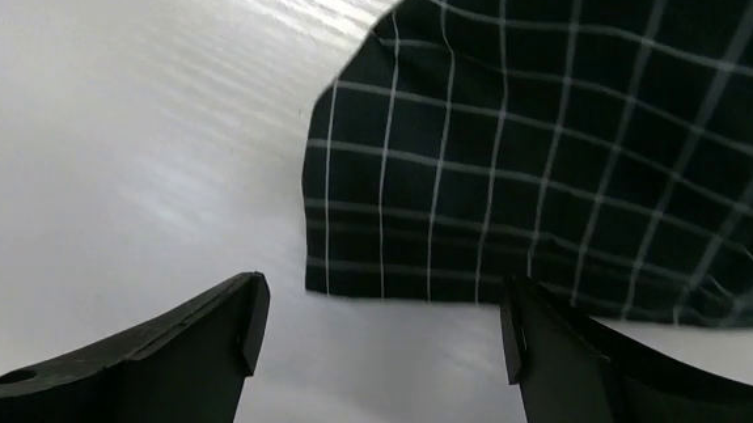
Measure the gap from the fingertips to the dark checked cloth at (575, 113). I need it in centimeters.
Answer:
7.2
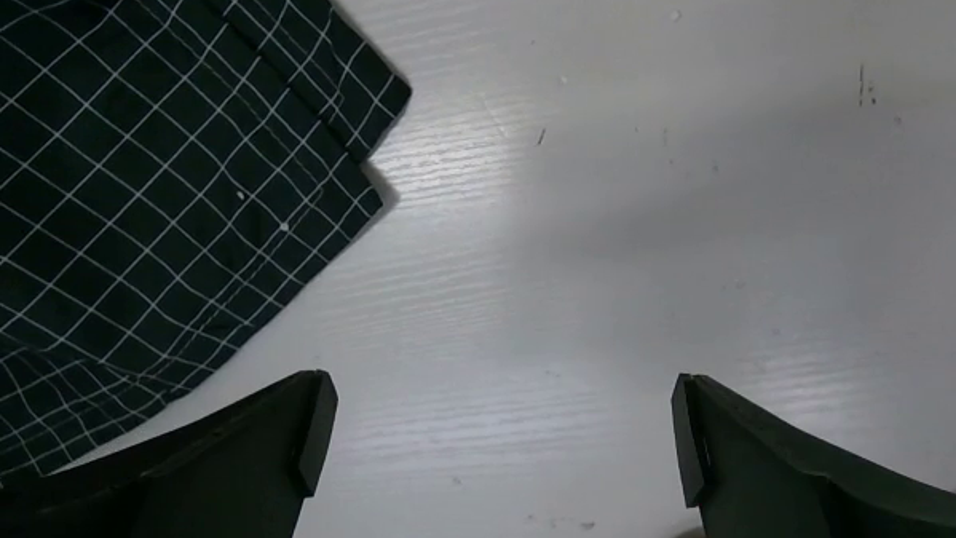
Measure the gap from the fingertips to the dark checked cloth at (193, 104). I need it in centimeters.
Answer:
18.8
